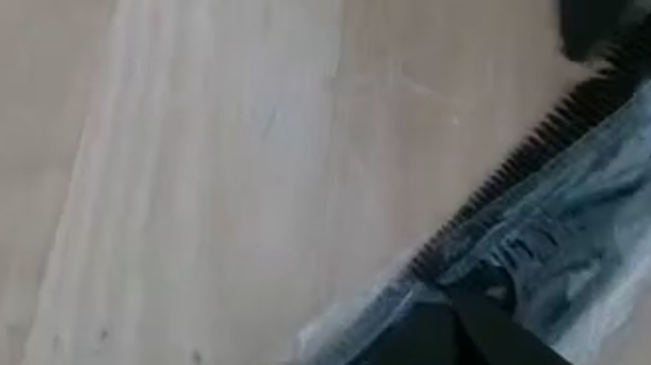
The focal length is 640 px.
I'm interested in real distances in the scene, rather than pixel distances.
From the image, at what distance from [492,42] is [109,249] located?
84 millimetres

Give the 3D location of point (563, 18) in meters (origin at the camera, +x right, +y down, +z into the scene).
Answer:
(0.044, -0.030, 0.115)

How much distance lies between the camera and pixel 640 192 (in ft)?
0.374

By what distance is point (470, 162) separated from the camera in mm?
121

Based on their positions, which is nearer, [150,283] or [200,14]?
[150,283]

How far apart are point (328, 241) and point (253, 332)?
2.0 cm

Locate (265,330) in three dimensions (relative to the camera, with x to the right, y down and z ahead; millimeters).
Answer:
(-10, 25, 108)

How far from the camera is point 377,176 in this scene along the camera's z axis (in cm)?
11.9

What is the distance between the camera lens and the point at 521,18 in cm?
13.4

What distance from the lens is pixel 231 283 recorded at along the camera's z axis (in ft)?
0.364

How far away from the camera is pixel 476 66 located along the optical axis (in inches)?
5.09

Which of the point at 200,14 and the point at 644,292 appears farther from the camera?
the point at 200,14

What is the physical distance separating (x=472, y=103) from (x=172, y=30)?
61 millimetres

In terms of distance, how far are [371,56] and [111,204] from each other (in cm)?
5.7

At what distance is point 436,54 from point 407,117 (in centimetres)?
1.6

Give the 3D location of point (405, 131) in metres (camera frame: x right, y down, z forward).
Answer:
(0.016, -0.010, 0.123)

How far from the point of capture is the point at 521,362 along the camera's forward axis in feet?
0.248

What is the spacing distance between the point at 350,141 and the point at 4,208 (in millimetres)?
61

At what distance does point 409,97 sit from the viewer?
0.126 m

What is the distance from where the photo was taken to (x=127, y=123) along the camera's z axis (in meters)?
0.121
